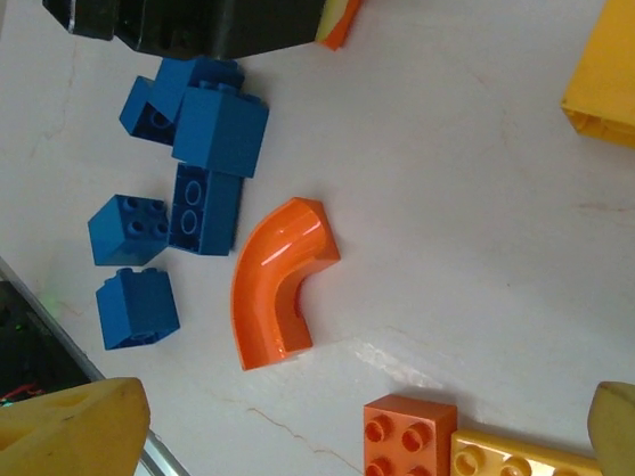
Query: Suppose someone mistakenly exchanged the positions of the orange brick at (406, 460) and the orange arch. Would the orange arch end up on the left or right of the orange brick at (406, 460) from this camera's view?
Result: right
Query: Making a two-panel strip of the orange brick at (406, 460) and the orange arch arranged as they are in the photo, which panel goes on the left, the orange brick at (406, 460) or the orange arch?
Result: the orange arch
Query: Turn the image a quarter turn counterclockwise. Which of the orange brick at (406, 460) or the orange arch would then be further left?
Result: the orange arch
